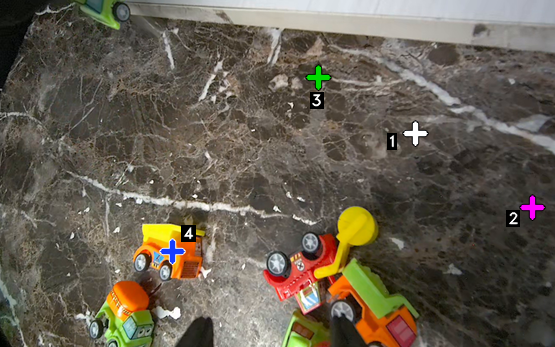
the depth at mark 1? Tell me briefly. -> Estimated at 18.0 centimeters.
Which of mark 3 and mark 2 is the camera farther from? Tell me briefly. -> Mark 3 is more distant.
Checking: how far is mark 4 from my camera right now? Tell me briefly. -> Estimated at 20.7 centimeters.
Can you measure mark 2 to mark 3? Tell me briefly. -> About 14.3 centimeters, straight-line.
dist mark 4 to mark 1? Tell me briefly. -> My estimate is 18.0 centimeters.
